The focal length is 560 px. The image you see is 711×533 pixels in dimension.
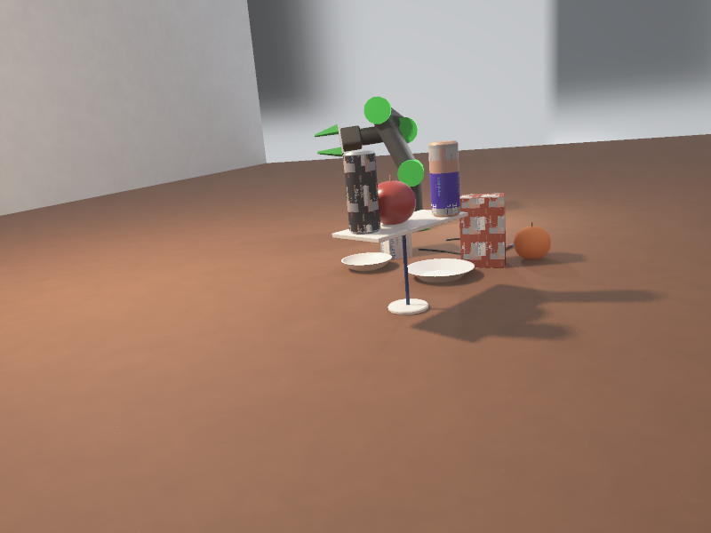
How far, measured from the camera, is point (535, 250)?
1.274 metres

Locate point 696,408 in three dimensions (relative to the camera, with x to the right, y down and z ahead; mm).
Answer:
(385, 160, 630)

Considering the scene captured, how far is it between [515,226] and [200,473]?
1.343 metres

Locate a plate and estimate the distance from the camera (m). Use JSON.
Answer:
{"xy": [440, 269], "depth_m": 1.275}

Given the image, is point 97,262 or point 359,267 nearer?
point 359,267

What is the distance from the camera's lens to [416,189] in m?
1.738

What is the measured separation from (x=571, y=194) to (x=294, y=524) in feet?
6.679

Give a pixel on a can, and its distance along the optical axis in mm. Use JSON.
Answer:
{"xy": [444, 178], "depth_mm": 997}

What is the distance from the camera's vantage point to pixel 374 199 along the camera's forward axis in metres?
0.914

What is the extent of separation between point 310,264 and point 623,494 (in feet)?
3.393

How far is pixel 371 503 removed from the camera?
51.9 centimetres

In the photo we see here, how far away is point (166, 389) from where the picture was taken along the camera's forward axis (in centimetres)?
79.2

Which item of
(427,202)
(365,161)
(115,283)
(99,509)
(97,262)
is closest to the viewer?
(99,509)

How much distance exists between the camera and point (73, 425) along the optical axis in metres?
0.713

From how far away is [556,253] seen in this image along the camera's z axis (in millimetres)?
1347

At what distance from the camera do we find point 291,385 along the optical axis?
77.2 cm

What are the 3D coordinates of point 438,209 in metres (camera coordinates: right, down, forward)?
(0.151, -0.104, 1.016)

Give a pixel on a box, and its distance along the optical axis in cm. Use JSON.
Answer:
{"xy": [483, 230], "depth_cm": 125.0}

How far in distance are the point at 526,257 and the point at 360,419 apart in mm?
768

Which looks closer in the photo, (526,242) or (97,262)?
(526,242)
